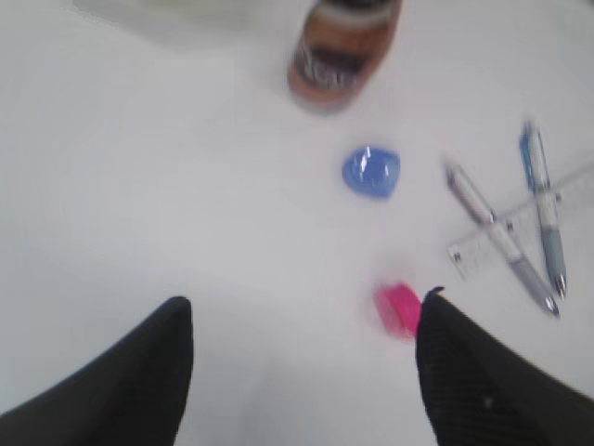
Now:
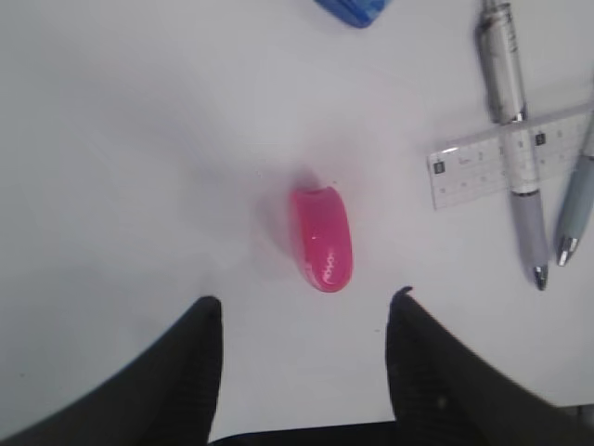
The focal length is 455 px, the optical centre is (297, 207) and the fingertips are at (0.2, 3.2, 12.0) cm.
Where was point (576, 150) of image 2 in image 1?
[537, 227]
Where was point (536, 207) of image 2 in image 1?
[528, 265]
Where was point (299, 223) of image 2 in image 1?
[391, 306]
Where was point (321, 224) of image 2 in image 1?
[404, 300]
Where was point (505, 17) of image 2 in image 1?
[459, 171]
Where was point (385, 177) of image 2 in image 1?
[427, 270]
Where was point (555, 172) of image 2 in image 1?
[529, 242]
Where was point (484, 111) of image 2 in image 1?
[470, 220]
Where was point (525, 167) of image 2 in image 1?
[509, 245]
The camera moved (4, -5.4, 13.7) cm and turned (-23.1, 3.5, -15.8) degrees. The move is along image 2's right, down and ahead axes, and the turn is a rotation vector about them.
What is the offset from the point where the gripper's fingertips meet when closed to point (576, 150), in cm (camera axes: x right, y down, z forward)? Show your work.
Match in image 1: (537, 227)
Lens distortion: small
With the camera's turn undone = (537, 227) rotated by (23.1, -3.5, 15.8) degrees = (521, 105)
Parallax in x = 521 - 576 = -55 px
Pixels from centre = 521 - 297 = 224 px
Depth = (focal length * move right - pixels from centre * move ahead) / parallax = (455 * 4 - 224 * 13.7) / (-55) = (1820 - 3068.8) / (-55) = -1248.8 / (-55) = 22.7 cm
Right of the camera = (x - centre x) * depth / focal length = (576 - 297) * 22.7 / 455 = 13.9 cm
Down from the camera = (y - centre y) * depth / focal length = (150 - 207) * 22.7 / 455 = -2.8 cm
From the fingertips = (right, down, depth) - fingertips = (13.9, -2.8, 22.7) - (0.2, 3.2, 12.0) = (13.7, -6.0, 10.7) cm
Would closing now pinch that exact spot? no
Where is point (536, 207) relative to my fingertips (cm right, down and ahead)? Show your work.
Match in image 1: (528, 265)
Lens distortion: small
With the camera's turn undone = (528, 265) rotated by (23.1, -3.5, 15.8) degrees = (496, 138)
Parallax in y = 138 - 207 = -69 px
Pixels from centre = 138 - 207 = -69 px
Depth = (focal length * move down - pixels from centre * move ahead) / parallax = (455 * (-5.4) - (-69) * 13.7) / (-69) = (-2457 - (-945.3)) / (-69) = -1511.7 / (-69) = 21.9 cm
Right of the camera: about 11.3 cm
Down from the camera: about 0.0 cm
From the fingertips = (right, down, depth) - fingertips = (11.3, 0.0, 21.9) - (0.2, 3.2, 12.0) = (11.1, -3.2, 9.9) cm
Would closing now pinch that exact spot? no
